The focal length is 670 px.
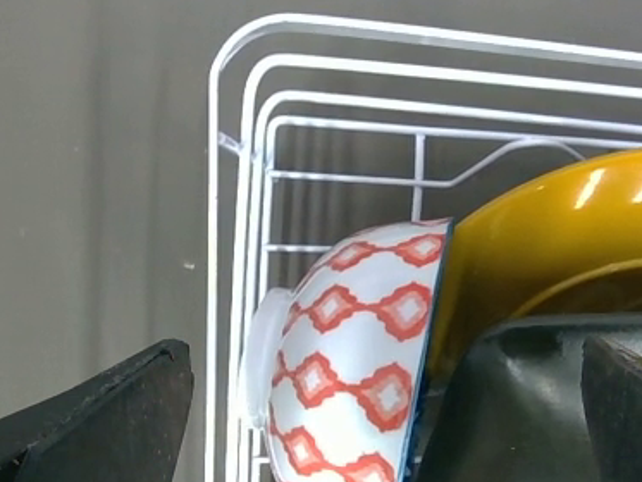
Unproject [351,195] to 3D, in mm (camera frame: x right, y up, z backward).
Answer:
(14, 20, -299)

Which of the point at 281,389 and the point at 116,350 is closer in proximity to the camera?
the point at 281,389

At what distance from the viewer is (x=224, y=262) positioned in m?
0.296

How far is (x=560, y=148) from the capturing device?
307 millimetres

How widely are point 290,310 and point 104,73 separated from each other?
5.70 inches

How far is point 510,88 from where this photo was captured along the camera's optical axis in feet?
0.995

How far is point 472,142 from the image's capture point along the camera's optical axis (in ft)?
0.994

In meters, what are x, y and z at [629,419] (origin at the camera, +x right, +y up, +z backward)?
(0.055, -0.032, -0.114)

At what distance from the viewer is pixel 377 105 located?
0.298 metres

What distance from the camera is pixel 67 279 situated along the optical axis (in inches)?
11.41

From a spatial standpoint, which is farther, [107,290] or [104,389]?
[107,290]

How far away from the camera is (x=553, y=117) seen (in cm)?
30.6

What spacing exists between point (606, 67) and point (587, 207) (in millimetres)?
147

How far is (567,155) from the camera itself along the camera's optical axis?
30.8 centimetres

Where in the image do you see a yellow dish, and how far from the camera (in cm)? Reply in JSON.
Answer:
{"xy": [629, 224], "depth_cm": 19.5}

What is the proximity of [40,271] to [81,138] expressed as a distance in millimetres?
58

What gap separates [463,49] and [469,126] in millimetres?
34

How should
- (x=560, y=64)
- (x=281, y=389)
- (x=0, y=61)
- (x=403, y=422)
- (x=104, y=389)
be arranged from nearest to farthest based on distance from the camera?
(x=104, y=389)
(x=403, y=422)
(x=281, y=389)
(x=0, y=61)
(x=560, y=64)
